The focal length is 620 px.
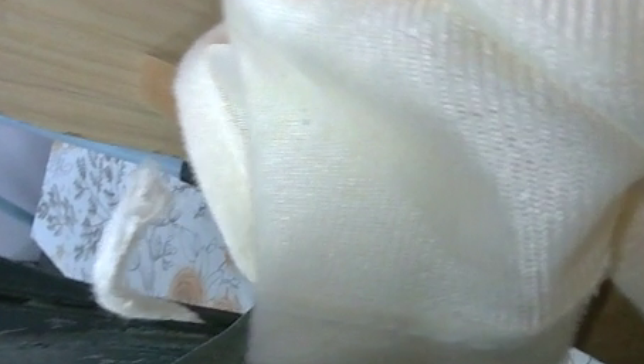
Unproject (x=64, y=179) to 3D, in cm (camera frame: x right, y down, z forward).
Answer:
(-20.8, -0.2, 51.2)

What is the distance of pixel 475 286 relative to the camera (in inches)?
2.49

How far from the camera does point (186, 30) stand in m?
0.161

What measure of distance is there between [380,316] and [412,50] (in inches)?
1.23

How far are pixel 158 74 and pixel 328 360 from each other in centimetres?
10.5

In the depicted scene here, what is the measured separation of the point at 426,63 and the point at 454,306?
2.6 centimetres

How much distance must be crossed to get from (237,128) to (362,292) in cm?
3.7

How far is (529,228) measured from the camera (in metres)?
0.058

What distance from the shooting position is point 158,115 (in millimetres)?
165

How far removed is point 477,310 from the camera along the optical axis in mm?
64

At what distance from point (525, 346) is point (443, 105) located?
27mm

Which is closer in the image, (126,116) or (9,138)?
(126,116)

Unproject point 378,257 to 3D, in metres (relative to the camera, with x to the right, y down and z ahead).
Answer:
(0.006, 0.009, 0.070)

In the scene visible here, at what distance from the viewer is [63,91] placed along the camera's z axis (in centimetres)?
15.0

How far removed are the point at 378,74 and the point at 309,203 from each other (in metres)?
0.018

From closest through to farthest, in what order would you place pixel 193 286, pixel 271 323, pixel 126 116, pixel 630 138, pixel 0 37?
pixel 630 138 < pixel 271 323 < pixel 0 37 < pixel 126 116 < pixel 193 286

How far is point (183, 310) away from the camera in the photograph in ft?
0.557

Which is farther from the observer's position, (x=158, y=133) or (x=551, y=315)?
(x=158, y=133)

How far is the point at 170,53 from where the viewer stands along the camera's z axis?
0.162 m

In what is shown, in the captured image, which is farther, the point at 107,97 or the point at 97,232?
the point at 97,232

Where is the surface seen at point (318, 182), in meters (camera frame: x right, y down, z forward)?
(0.000, 0.000, 0.072)

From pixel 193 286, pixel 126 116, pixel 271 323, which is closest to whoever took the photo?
pixel 271 323

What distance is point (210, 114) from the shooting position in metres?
0.106
